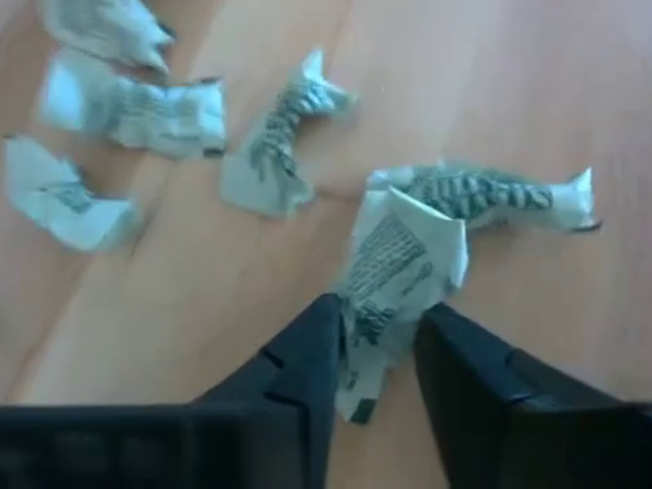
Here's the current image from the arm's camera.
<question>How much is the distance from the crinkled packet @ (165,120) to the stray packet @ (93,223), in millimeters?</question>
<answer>37 mm</answer>
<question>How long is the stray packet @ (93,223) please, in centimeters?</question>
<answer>3.9 cm</answer>
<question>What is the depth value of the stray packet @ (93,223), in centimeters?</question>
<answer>11.5 cm</answer>
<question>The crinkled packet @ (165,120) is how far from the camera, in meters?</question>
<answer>0.131 m</answer>
